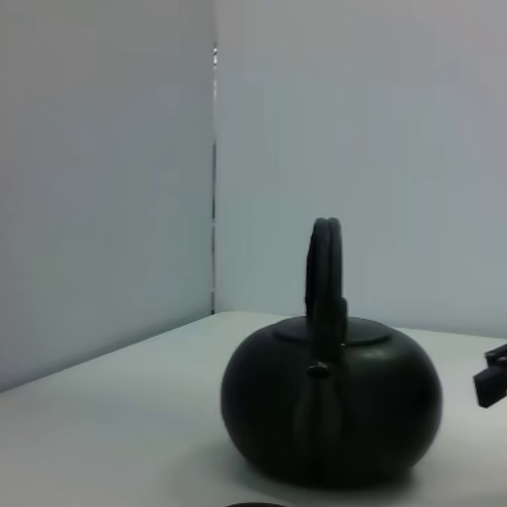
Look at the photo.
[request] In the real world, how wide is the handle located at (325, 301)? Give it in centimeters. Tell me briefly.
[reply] Approximately 2.0 cm.
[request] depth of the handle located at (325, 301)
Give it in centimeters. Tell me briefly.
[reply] The handle located at (325, 301) sits about 44.8 cm away.
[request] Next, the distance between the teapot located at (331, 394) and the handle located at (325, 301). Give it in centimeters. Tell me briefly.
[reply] About 6.3 cm.
